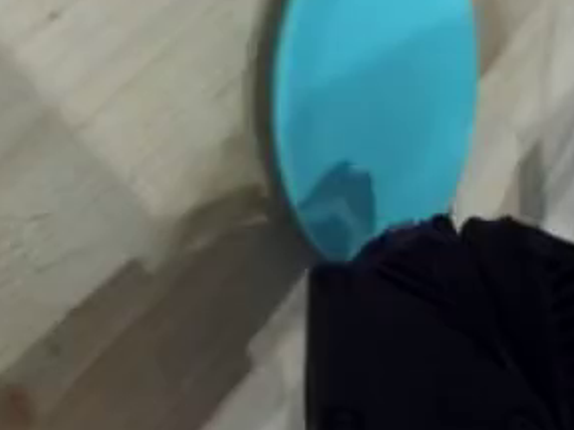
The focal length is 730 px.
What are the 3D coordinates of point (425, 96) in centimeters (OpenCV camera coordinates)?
(4.7, -4.0, 24.5)

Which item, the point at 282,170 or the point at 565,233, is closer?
the point at 282,170

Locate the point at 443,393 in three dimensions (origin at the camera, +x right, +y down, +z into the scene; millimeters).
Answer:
(29, 32, 134)

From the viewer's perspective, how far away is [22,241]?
0.14 metres

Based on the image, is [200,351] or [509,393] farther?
[200,351]

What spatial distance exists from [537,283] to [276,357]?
0.08 metres

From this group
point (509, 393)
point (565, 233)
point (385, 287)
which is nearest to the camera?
point (509, 393)

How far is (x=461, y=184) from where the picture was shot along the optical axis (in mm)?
292

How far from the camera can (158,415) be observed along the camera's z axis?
18.0cm

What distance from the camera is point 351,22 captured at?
0.21 metres

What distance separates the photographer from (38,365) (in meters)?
0.15

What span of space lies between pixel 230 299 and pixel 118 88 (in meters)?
0.07

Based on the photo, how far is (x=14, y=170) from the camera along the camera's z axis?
0.14m

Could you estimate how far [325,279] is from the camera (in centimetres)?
16.1

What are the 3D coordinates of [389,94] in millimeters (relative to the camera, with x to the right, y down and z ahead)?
(33, -38, 228)

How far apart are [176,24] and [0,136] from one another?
0.163 feet

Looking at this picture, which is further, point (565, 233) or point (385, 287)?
point (565, 233)

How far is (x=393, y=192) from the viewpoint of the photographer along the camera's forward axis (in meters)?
0.24

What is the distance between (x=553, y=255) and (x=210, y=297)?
0.278ft

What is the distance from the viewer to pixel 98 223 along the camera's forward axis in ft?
0.52

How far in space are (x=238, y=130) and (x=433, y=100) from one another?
0.09 meters

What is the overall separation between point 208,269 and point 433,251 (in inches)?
2.22

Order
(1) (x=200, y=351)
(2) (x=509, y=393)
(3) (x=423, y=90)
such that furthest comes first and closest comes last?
(3) (x=423, y=90), (1) (x=200, y=351), (2) (x=509, y=393)
